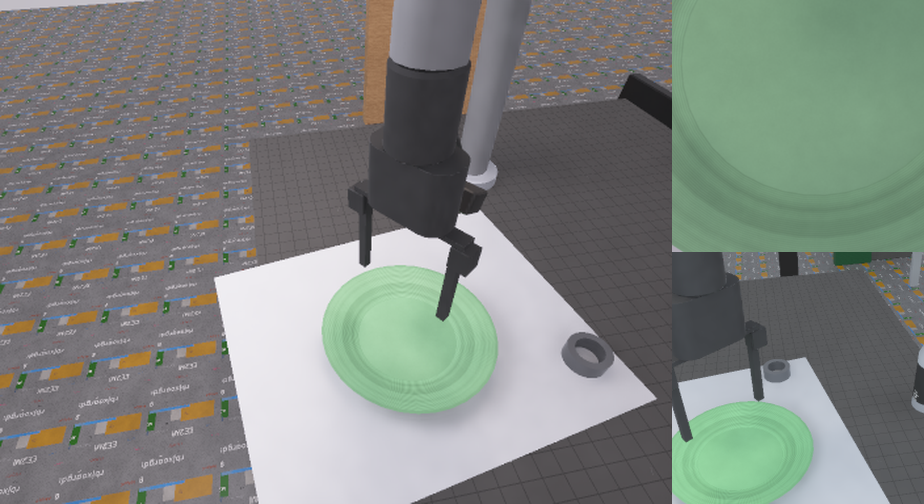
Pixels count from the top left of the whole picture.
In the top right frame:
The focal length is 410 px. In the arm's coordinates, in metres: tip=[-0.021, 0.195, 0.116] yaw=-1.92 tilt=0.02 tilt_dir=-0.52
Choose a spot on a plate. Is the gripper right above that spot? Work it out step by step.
Plate: pixel (796, 111)
Going straight down, the gripper lands at: (789, 92)
Error right in the image: about 0.003 m
Error up in the image: about -0.008 m
Image right, in the arm's axes = (cos(yaw), sin(yaw)) = (cos(-1.92), sin(-1.92)) = (-0.342, -0.940)
Image up, in the arm's axes = (-sin(yaw), cos(yaw)) = (0.940, -0.342)
Move = error right * image right + error up * image up = 0.003 * (-0.342, -0.940) + (-0.008) * (0.940, -0.342) = (-0.009, 0.000) m
Goal = tip + move = (-0.021, 0.195) + (-0.009, 0.000) = (-0.030, 0.195) m
Length of the move = sqrt((-0.009)^2 + 0.000^2) = 0.009 m
Lined up (within 0.02 m)? 0.009 < 0.02, so yes
